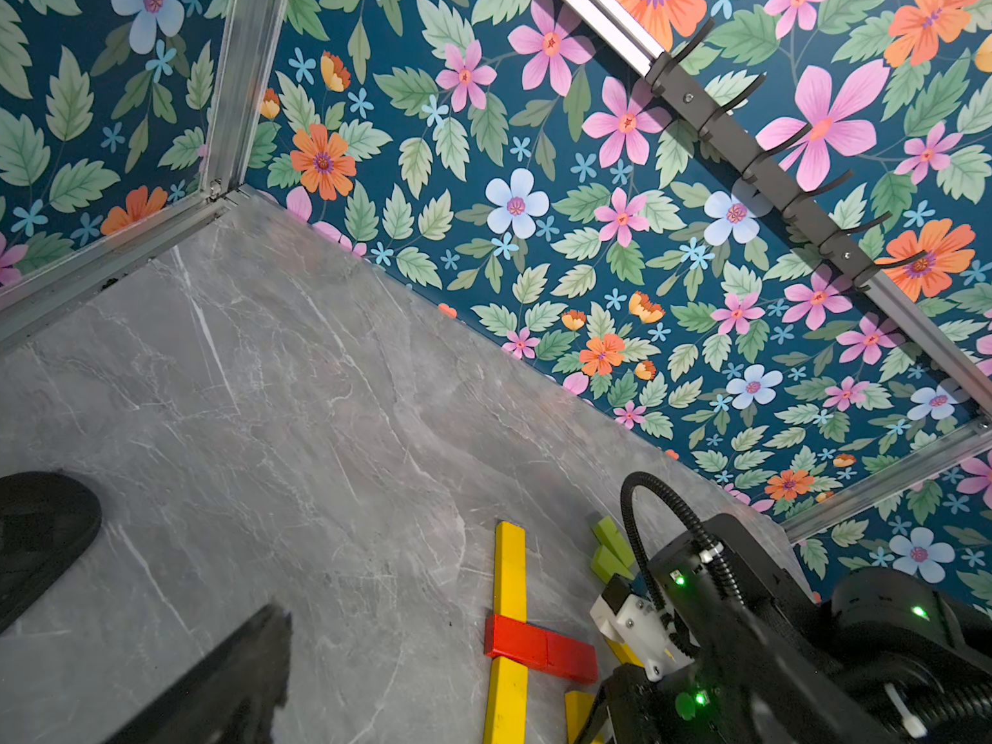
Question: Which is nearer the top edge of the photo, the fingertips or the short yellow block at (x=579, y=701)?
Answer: The fingertips.

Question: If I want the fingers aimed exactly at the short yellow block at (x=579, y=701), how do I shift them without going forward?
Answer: Right by 2.4 inches / down by 12.9 inches.

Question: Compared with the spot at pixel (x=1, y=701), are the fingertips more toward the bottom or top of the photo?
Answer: Top.

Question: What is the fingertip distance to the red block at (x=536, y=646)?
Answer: 13.6 inches.

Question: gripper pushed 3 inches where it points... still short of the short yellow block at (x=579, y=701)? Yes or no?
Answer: Yes.

